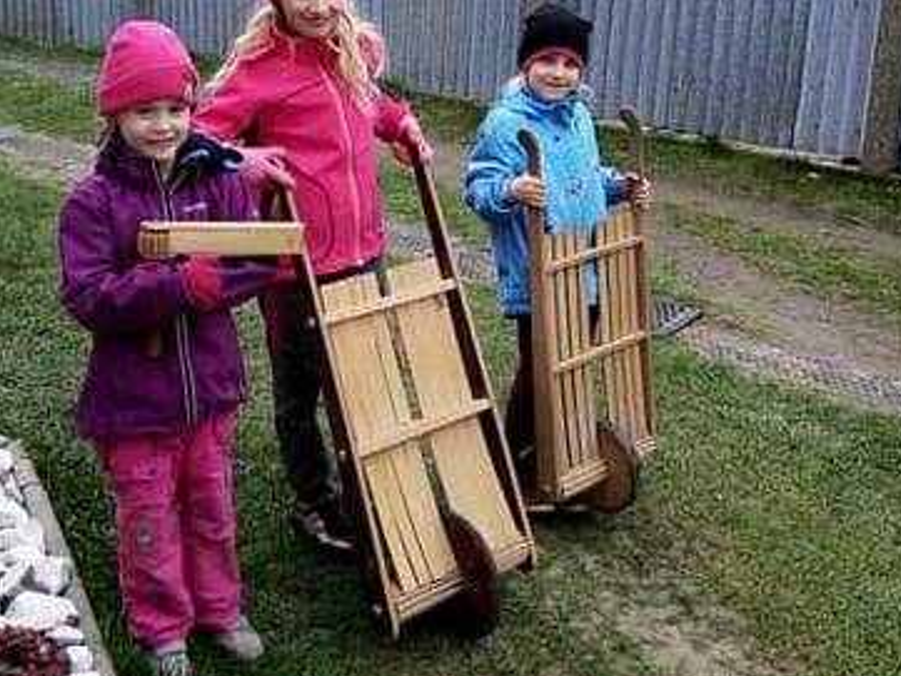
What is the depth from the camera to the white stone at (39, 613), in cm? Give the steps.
Opposite edges: (5, 609), (74, 622)
True size parallel to the image plane ≈ 15.1 cm
Size in the image = √((74 - 5)² + (622 - 609)²) = 70 px
Focal length ≈ 1400 px
Distance from the camera = focal length × true size / size in the image = 1400 × 15.1 / 70 = 302.0 cm
